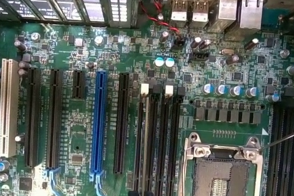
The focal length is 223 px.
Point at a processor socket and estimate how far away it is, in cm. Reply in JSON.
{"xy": [220, 181], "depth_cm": 20.7}
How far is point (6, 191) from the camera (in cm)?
21.0
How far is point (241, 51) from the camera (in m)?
0.203
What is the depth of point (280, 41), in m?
0.202
